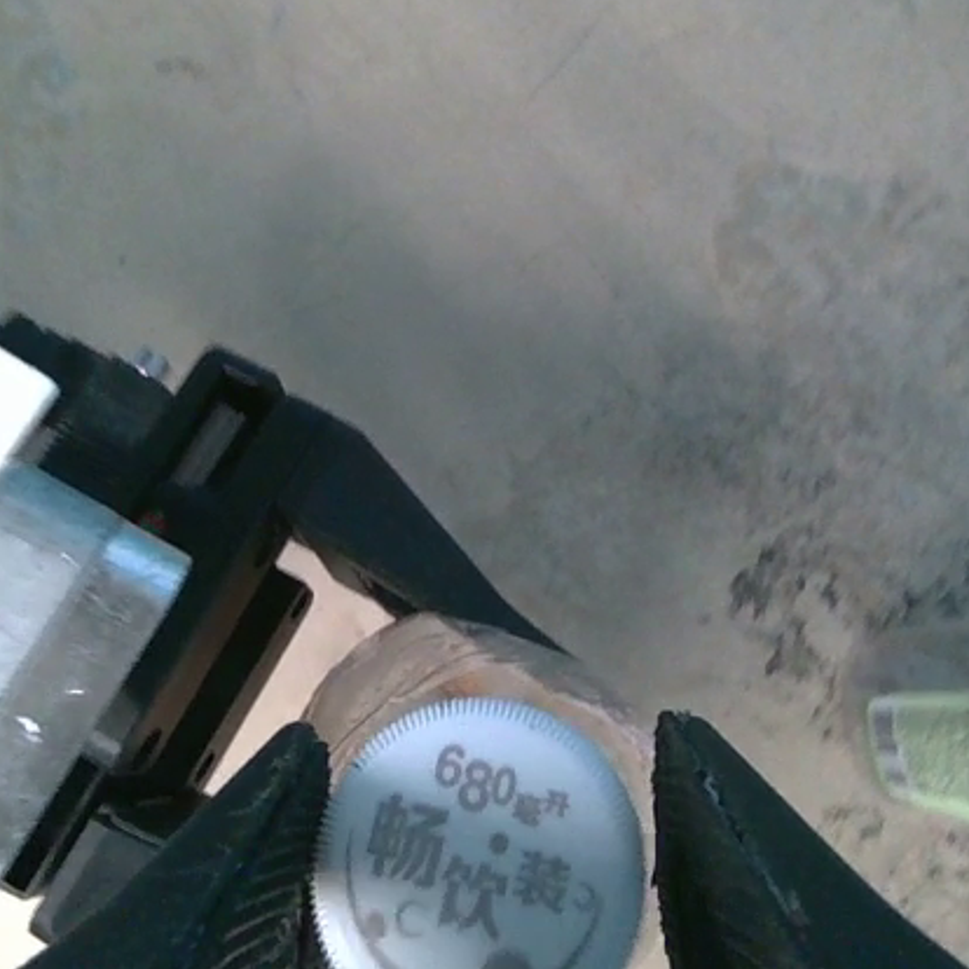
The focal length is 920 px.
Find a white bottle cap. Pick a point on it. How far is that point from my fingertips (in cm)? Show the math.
Where the fingertips would meet: at (492, 766), depth ≈ 9.6 cm
White bottle cap: at (480, 857), depth ≈ 8.2 cm
Forward = object depth - fingertip depth = 8.2 - 9.6 = -1.4 cm
Right of the fingertips ≈ -0.1 cm
Down from the fingertips ≈ 0.4 cm
Total distance = sqrt(forward^2 + right^2 + down^2) = sqrt((-1.4)^2 + (-0.1)^2 + 0.4^2) = 1.5 cm
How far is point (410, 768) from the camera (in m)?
0.084
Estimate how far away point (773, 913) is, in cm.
5.9
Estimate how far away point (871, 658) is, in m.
0.325
